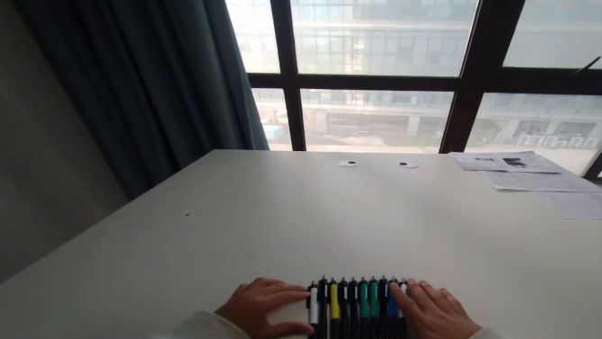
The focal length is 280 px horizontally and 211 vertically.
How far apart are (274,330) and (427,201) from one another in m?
0.513

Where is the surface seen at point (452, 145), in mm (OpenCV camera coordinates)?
(782, -168, 1394)

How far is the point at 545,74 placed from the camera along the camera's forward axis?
126.3 cm

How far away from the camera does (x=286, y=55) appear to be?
55.05 inches

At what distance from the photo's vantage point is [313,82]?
139.8cm

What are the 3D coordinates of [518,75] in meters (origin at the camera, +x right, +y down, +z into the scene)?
(0.985, -0.565, 1.255)

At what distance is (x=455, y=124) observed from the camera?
1.362m

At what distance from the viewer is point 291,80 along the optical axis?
1412 millimetres

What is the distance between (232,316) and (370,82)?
1.328 meters

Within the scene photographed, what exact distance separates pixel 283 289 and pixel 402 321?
16.6 centimetres

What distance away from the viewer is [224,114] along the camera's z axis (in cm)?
135.8

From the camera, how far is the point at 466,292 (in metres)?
0.339

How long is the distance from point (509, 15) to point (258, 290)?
5.085 ft

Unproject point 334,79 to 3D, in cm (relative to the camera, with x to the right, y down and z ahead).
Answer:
(16.6, -50.2, 135.8)

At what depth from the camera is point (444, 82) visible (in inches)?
51.85

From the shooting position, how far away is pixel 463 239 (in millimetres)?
476
